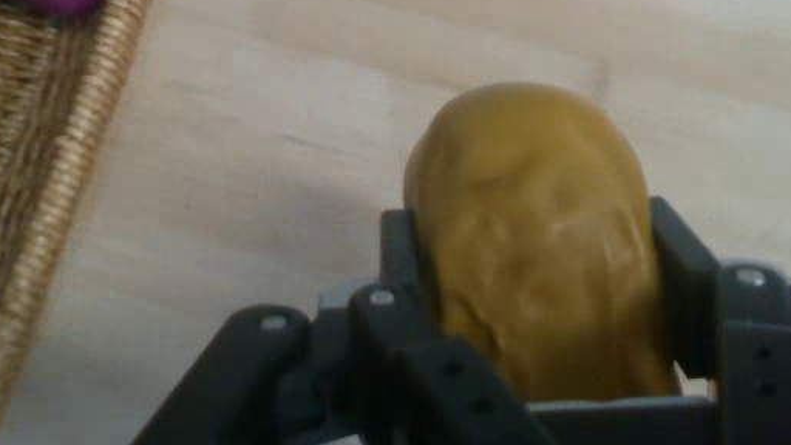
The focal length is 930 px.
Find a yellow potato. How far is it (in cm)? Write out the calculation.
Location: (527, 192)
Endpoints: (431, 264), (649, 228)
Span in the image = sqrt((649 - 431)**2 + (264 - 228)**2) = 221 px
True span ~ 3.8 cm
Depth = focal length * true span / span in the image = 930 * 3.8 / 221 = 16.0 cm
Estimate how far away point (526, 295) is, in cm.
15.4
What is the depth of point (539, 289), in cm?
15.4
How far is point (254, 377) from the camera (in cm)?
12.1
